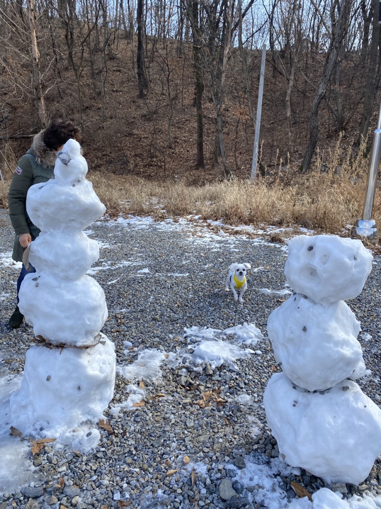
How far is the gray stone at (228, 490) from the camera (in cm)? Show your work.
Endpoints: (221, 480), (230, 499)
Real size ≈ 11.1 cm
Size in the image = √((230 − 221)² + (499 − 480)²) = 21 px
Focal length ≈ 360 px
Distance = focal length × real size ÷ size in the image = 360 × 11.1 ÷ 21 = 190.3 cm
